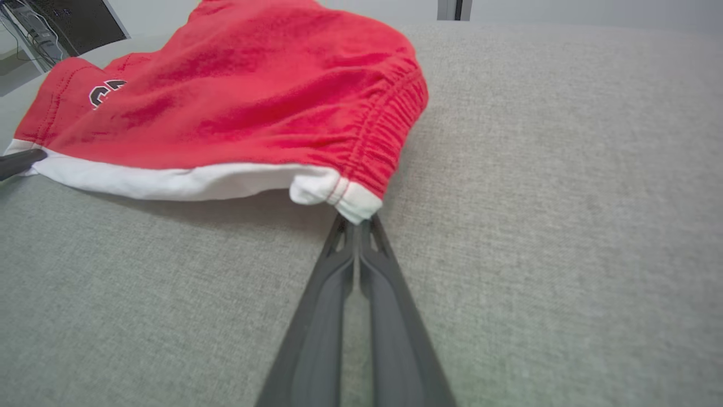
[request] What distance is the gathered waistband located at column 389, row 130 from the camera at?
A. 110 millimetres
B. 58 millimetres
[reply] A
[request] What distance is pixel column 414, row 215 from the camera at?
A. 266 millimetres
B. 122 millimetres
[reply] B
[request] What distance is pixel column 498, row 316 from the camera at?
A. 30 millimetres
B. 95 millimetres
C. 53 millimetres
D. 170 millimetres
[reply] B
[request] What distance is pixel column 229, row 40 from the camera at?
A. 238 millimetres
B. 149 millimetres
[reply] B
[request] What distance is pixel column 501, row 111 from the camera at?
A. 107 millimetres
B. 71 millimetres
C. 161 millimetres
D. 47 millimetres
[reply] C
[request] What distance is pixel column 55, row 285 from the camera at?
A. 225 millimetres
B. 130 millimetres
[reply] B
